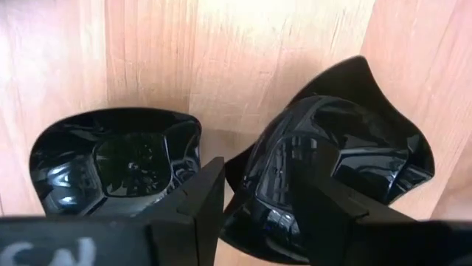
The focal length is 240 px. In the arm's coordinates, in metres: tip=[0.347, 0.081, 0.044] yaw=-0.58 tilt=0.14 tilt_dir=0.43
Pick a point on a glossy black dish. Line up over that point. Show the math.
Glossy black dish: at (104, 148)
Spot straight below the gripper: (259, 174)
Offset right in the image ≈ -0.080 m
Offset up in the image ≈ 0.004 m
Image right, in the arm's axes = (cos(yaw), sin(yaw)) = (cos(-0.58), sin(-0.58)) = (0.836, -0.548)
Image up, in the arm's axes = (-sin(yaw), cos(yaw)) = (0.548, 0.836)
Move = offset right * image right + offset up * image up = -0.080 * (0.836, -0.548) + 0.004 * (0.548, 0.836) = (-0.065, 0.047) m
Target = tip + move = (0.347, 0.081) + (-0.065, 0.047) = (0.282, 0.128) m
Distance to move = sqrt((-0.065)^2 + 0.047^2) = 0.080 m
Lined up to begin with (within 0.02 m)? 0.080 >= 0.02, so no
